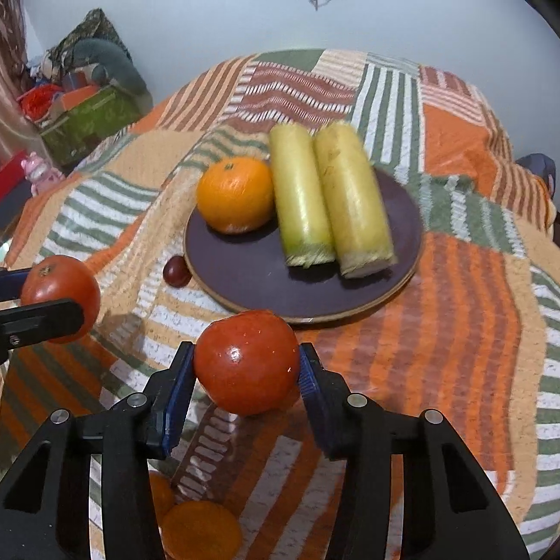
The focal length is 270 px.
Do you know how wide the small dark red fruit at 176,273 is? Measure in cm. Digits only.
2.0
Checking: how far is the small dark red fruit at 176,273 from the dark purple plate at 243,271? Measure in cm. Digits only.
4.9
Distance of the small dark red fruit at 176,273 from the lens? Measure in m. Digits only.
0.193
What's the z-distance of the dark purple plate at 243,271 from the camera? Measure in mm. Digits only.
193
